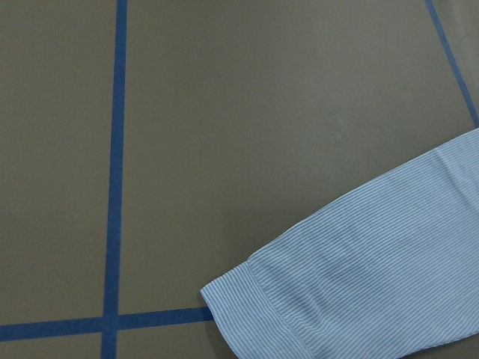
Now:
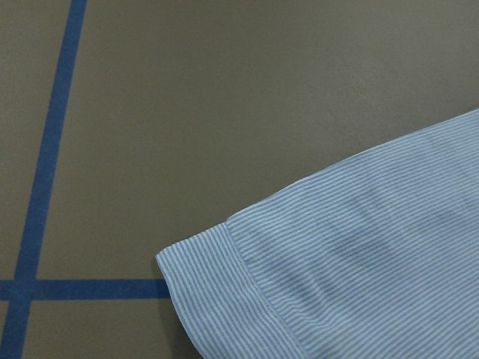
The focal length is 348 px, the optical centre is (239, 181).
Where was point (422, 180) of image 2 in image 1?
[387, 214]
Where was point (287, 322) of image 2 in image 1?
[296, 331]
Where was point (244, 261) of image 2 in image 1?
[262, 289]
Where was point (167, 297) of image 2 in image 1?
[210, 319]
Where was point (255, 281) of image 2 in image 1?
[271, 303]
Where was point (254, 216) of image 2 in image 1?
[266, 254]
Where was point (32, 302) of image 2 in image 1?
[118, 332]
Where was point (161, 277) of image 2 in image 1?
[205, 305]
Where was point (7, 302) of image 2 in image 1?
[101, 333]
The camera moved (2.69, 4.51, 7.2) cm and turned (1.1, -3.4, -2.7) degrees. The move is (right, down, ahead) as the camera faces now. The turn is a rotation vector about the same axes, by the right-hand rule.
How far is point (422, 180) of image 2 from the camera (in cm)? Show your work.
Same point in image 1: (387, 214)
Lens distortion: small
Corrected for the turn = (387, 214) rotated by (-1.1, 3.4, 2.7) degrees = (410, 229)
Parallax in y = 229 − 180 = 49 px
Pixels from centre = 229 − 181 = 48 px
Depth = (focal length × move down − pixels from centre × move ahead) ÷ parallax = (348 × 4.51 − 48 × 7.2) ÷ 49 = (1569.48 − 345.6) ÷ 49 = 1223.88 ÷ 49 = 25.0 cm
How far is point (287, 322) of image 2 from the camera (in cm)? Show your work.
Same point in image 1: (296, 331)
Lens distortion: small
Corrected for the turn = (296, 331) rotated by (-1.1, 3.4, 2.7) degrees = (311, 344)
Parallax in x = 311 − 287 = 24 px
Pixels from centre = 311 − 239 = 72 px
Depth = (focal length × move right − pixels from centre × move ahead) ÷ parallax = (348 × 2.69 − 72 × 7.2) ÷ 24 = (936.12 − 518.4) ÷ 24 = 417.72 ÷ 24 = 17.4 cm
